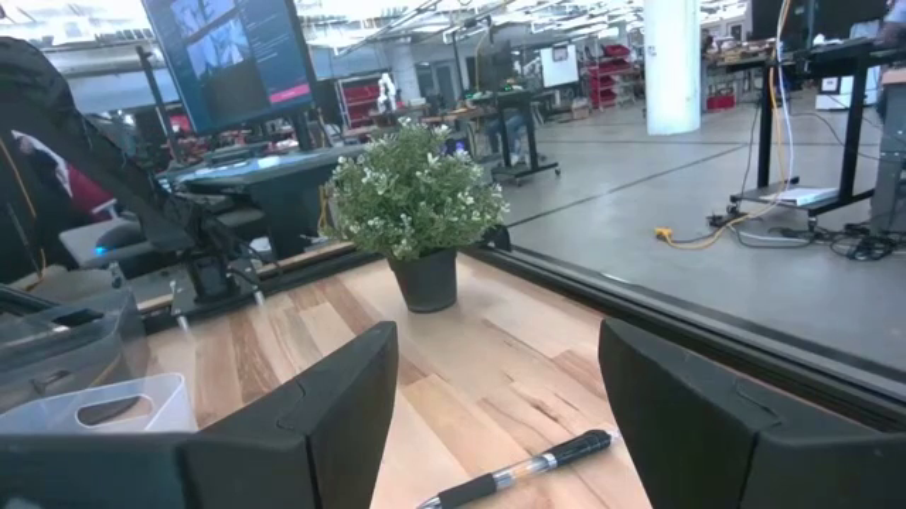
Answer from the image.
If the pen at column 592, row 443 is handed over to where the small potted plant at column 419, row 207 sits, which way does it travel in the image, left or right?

Left

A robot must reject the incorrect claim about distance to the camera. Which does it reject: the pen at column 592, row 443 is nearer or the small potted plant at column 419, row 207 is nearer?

The small potted plant is nearer

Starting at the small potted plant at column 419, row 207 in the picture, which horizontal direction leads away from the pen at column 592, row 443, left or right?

Left

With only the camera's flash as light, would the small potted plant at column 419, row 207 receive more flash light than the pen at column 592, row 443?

No

